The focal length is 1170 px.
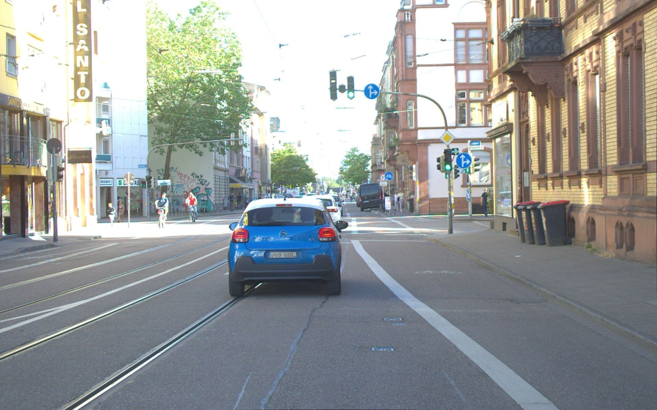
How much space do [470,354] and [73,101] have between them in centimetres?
4252

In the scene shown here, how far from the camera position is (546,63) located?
2898 centimetres

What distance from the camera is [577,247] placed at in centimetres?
2743

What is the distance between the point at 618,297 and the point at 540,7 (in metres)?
20.6

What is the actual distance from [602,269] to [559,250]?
6122mm

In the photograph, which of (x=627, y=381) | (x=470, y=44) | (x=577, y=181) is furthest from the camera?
(x=470, y=44)

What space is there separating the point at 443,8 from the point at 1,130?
40.2 meters

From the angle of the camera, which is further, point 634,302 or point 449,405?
point 634,302

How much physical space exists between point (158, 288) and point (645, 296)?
820 cm

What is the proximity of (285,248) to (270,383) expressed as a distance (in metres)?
7.34

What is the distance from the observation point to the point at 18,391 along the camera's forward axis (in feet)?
31.2

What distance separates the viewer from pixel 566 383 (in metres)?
9.67

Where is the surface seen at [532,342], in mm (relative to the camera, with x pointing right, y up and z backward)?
(2160, -1476, -12267)

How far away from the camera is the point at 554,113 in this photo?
32744 mm

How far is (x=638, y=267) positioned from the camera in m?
20.7

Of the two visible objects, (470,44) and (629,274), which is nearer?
(629,274)

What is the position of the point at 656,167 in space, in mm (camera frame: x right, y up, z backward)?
(5828, 583, -20674)

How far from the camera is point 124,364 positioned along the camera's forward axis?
430 inches

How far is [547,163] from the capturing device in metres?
33.5

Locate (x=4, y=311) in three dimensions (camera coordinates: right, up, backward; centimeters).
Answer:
(-454, -155, -1653)

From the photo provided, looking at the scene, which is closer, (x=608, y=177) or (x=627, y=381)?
(x=627, y=381)

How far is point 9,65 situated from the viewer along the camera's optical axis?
137ft

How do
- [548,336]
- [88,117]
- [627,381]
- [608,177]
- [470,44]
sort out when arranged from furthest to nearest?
[470,44] > [88,117] > [608,177] > [548,336] > [627,381]
